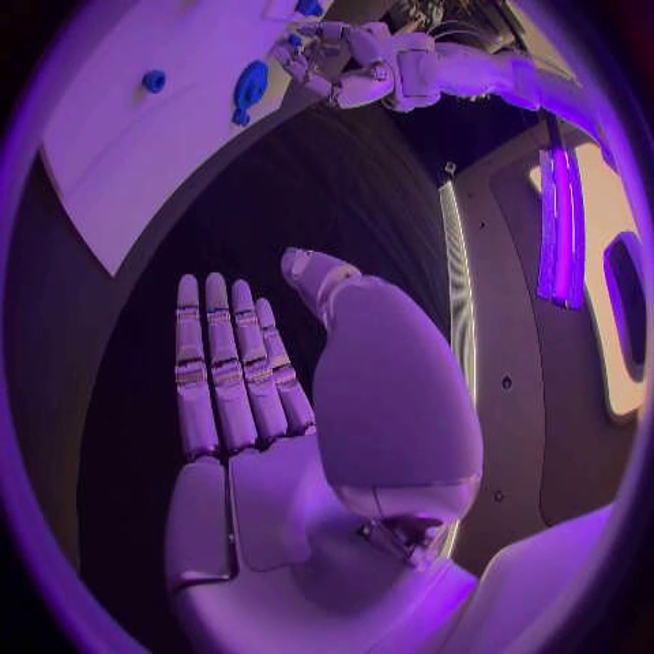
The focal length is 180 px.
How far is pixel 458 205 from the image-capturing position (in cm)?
206.6

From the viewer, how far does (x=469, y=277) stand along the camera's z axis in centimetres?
172.5

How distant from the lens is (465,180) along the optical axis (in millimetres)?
1996

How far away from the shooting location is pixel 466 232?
1879 mm

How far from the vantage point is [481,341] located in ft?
4.699
